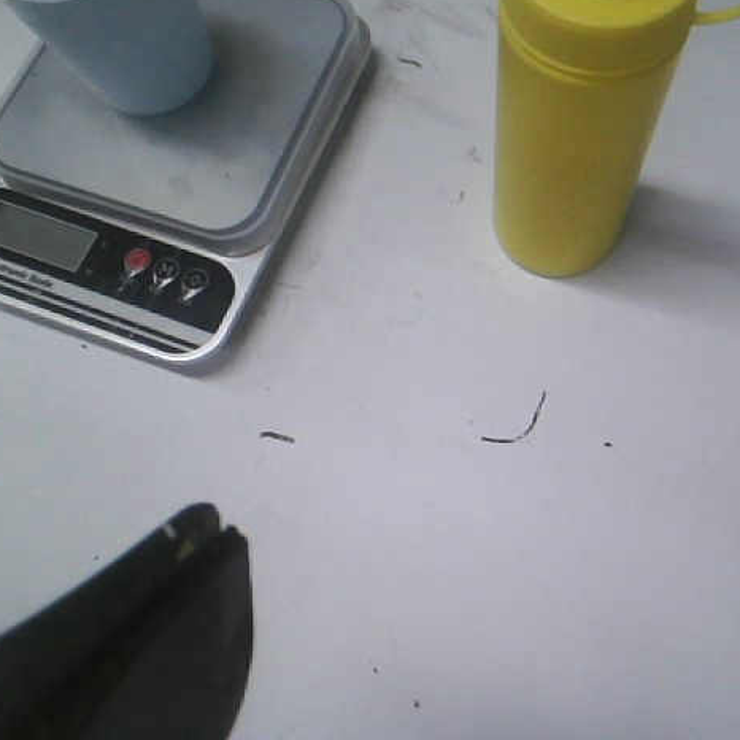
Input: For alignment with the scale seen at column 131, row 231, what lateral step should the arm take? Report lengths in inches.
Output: 6.6 in left, more or less.
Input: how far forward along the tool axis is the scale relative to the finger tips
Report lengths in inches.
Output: Around 10.2 in to go.
